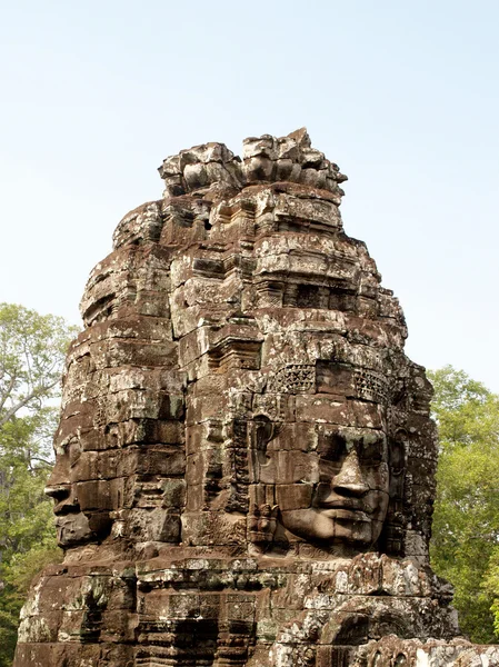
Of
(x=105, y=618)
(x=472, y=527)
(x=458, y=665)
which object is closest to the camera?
(x=458, y=665)

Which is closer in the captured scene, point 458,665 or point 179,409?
point 458,665

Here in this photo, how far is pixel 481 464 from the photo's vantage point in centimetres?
2439

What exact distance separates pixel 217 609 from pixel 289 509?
4.28 feet

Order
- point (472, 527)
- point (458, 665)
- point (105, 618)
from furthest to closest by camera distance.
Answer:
1. point (472, 527)
2. point (105, 618)
3. point (458, 665)

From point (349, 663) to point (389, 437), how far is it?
3606 millimetres

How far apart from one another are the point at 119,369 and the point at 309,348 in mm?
2278

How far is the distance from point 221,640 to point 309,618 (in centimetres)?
135

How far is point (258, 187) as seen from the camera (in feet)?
41.2

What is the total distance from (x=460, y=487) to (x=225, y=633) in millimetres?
16034

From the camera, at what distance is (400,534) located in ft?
38.7

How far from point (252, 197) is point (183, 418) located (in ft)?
9.76

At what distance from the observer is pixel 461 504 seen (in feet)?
83.5

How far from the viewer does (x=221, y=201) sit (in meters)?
12.6

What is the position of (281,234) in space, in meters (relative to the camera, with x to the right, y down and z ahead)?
(0.39, -1.20, 11.85)

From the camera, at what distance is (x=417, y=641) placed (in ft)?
25.7

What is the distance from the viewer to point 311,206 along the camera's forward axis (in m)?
12.3

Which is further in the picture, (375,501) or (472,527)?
(472,527)

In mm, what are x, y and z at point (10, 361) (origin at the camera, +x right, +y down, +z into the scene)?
(-7217, 856, 29594)

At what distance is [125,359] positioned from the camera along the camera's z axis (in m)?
11.5

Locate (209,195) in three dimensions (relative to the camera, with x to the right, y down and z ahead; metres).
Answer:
(-0.54, -1.85, 13.12)

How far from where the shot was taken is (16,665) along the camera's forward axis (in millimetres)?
11359

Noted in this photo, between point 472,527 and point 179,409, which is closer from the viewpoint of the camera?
point 179,409
